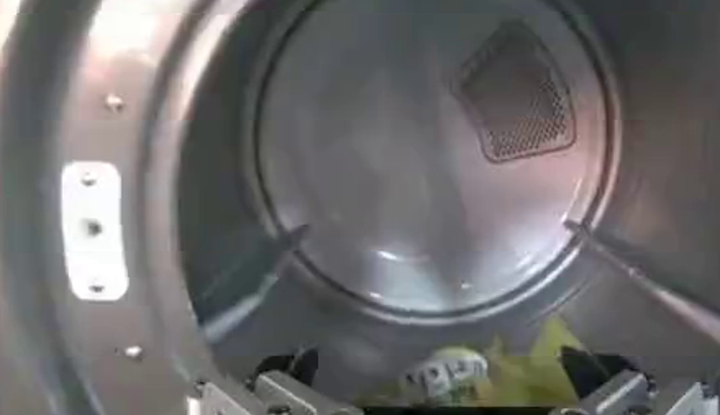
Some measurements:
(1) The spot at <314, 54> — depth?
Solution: Around 82.9 cm.
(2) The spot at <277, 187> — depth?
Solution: Around 84.6 cm.
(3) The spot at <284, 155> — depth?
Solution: Around 84.7 cm.
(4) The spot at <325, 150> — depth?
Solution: Around 85.8 cm.
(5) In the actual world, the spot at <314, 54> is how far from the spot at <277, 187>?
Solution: Roughly 21.0 cm in a straight line.
